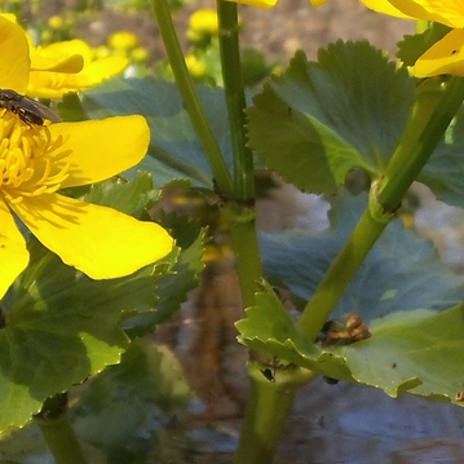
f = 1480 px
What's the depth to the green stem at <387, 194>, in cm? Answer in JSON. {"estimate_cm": 17.3}
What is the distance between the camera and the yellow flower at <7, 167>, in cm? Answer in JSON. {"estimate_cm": 15.0}
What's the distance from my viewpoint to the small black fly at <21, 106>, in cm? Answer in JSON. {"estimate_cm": 14.9}
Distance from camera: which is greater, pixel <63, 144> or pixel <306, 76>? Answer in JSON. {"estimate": "pixel <306, 76>"}
